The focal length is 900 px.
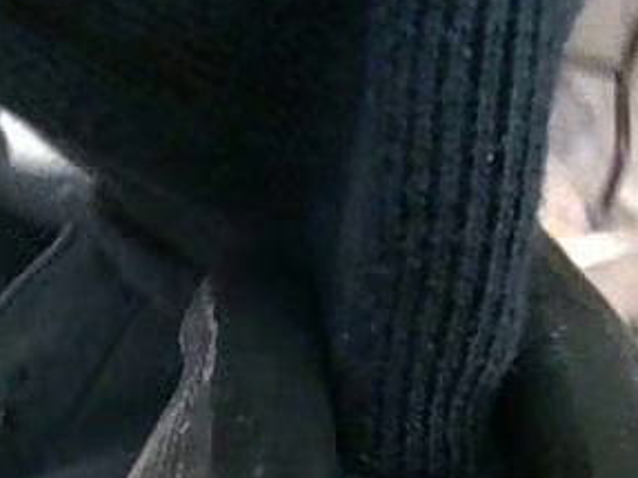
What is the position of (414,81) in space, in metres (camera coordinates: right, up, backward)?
(0.006, 0.010, -0.060)

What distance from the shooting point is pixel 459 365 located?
6.2cm

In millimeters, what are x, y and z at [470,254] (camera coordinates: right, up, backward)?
(10, -1, -60)

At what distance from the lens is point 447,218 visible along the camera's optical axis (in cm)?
6.0

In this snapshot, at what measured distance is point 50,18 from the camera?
0.069 metres

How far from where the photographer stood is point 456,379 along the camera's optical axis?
0.062 meters

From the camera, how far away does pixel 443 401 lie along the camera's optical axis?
0.062 metres

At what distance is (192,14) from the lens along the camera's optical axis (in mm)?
69

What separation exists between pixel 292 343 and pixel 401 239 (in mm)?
12

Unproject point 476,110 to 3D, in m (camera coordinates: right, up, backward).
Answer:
(0.010, 0.008, -0.059)

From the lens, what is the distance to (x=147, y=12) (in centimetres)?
6.8

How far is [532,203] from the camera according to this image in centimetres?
6.1

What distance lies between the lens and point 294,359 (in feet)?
0.210
